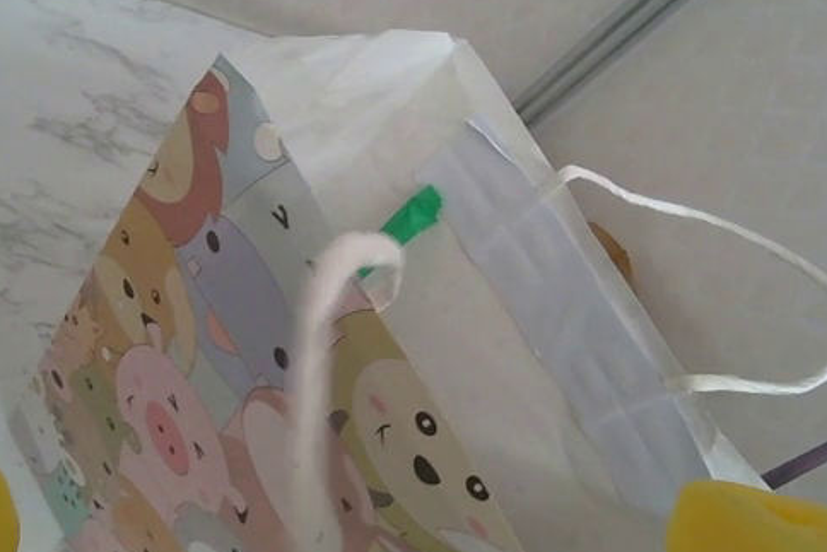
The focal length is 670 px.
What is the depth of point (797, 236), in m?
0.634
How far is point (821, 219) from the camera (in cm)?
62.0
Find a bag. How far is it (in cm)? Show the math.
Pixel: (518, 359)
Endpoints: (40, 373), (680, 373)
Span in pixels = 680 - 40 = 640 px
Real span ≈ 25.7 cm
Distance from the camera = focal length * real span / span in pixels = 670 * 25.7 / 640 = 26.9 cm
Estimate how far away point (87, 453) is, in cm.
28.5
